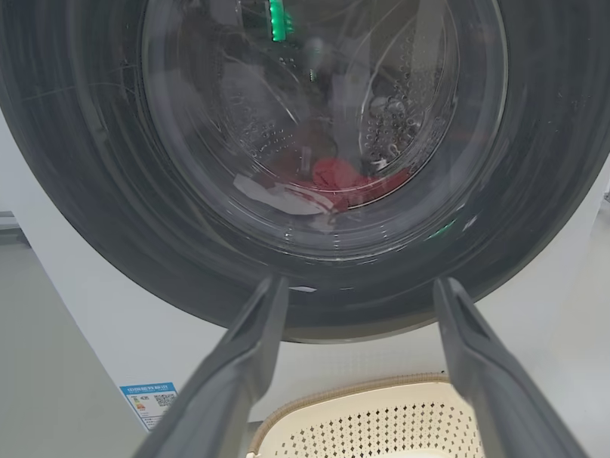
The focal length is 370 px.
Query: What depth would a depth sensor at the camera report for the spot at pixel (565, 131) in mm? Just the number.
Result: 269
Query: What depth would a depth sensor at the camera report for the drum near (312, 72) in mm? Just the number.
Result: 353
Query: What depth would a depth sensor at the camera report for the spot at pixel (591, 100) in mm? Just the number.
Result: 254
